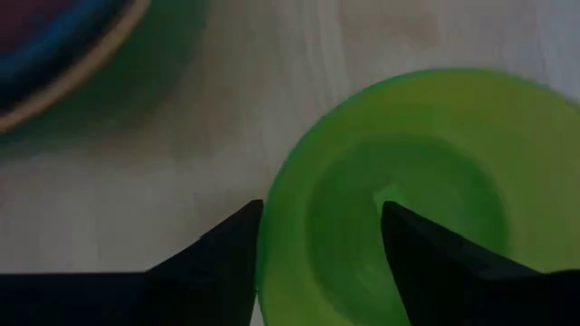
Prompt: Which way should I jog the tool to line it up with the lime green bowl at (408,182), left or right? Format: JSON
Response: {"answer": "right"}

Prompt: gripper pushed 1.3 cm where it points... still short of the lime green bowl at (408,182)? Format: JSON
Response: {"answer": true}

